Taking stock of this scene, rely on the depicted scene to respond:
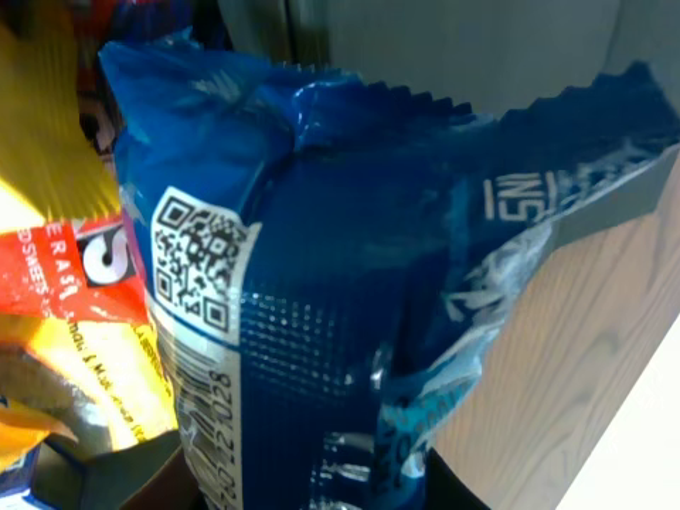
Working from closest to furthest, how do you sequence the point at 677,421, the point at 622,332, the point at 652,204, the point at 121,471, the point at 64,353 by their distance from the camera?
the point at 64,353 → the point at 121,471 → the point at 652,204 → the point at 622,332 → the point at 677,421

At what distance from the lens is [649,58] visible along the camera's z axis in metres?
0.219

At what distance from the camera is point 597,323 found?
366mm

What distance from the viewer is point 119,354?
0.143 m

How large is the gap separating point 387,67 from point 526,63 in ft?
0.213

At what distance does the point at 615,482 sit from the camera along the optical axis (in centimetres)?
55.0

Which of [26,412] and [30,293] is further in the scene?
[26,412]

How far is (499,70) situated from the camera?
7.50 inches

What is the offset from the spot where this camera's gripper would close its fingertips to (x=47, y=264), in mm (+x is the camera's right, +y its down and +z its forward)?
(-67, -32, 18)

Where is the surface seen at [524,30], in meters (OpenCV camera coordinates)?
(0.071, -0.087, 0.184)

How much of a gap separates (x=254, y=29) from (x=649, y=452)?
56.3 cm

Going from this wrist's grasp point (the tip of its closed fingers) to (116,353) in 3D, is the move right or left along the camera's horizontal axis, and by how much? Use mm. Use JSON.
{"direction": "left", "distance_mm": 63}

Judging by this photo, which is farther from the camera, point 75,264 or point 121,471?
point 121,471

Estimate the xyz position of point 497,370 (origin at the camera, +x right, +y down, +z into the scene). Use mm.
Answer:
(116, 85, 348)

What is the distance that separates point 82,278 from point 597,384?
0.459 m

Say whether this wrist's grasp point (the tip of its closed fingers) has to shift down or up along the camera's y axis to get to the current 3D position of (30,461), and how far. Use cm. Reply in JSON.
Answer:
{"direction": "down", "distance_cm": 3.5}

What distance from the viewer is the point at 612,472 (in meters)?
0.550

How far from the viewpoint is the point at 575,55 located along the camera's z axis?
7.95 inches

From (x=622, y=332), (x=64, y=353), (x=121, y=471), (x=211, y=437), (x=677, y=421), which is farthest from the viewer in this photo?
(x=677, y=421)

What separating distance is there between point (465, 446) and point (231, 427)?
405mm

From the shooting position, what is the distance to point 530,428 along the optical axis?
0.447 metres

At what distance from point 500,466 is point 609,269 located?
0.848 feet

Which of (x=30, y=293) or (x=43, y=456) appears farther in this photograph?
(x=43, y=456)

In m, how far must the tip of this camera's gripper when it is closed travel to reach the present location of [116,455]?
0.126

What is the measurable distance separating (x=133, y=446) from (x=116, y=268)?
10.0 cm

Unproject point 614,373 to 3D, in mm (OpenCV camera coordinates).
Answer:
(251, 109, 441)

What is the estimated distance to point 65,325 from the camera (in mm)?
132
